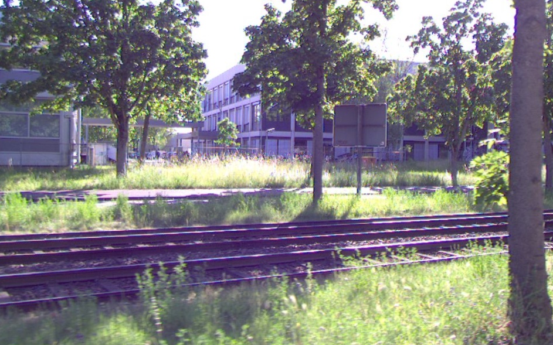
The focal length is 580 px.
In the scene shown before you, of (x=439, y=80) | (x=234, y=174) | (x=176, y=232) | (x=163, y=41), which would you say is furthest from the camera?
(x=439, y=80)

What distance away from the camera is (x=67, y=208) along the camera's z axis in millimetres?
13327

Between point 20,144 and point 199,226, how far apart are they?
90.3 feet

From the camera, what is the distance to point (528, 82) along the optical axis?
471cm

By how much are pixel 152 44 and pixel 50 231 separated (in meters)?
14.3

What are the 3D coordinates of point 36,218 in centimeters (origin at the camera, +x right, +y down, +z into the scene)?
(-512, 93, 1215)

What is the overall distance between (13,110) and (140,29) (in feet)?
54.9

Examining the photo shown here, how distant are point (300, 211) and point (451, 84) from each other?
101 feet

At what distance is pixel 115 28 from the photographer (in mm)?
27227

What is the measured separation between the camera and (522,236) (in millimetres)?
4762

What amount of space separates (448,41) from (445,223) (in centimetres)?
2896

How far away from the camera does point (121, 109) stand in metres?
27.1

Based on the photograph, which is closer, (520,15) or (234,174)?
(520,15)

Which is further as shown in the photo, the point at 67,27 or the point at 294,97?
the point at 67,27

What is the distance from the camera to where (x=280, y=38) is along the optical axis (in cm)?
1563

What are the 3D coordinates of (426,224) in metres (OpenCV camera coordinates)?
(3.94, 1.31, 15.39)

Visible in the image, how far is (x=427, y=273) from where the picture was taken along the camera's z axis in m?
6.71

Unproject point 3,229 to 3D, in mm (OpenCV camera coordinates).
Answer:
(-5309, 1061, 11061)

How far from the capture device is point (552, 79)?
71.0 feet

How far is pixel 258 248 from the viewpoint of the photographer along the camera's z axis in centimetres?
1021

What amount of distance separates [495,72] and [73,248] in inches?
750

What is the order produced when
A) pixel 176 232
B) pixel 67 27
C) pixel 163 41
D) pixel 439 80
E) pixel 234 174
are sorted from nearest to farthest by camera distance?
pixel 176 232
pixel 67 27
pixel 163 41
pixel 234 174
pixel 439 80

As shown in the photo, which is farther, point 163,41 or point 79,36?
point 163,41
